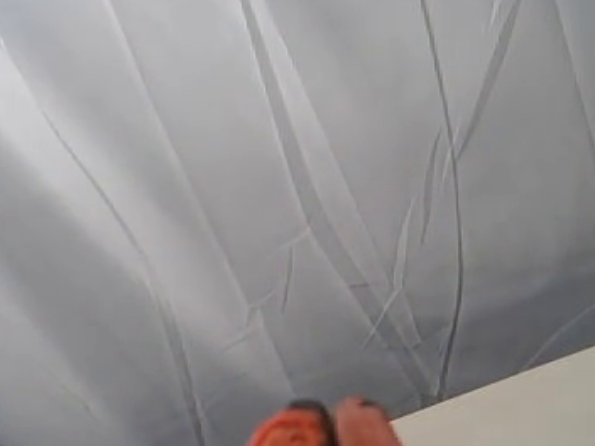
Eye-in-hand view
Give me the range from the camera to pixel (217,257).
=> That's 90.7 centimetres.
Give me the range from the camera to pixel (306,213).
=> That's 90.1 centimetres.
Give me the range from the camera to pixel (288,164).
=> That's 88.1 centimetres.
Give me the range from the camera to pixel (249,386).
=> That's 95.5 centimetres.
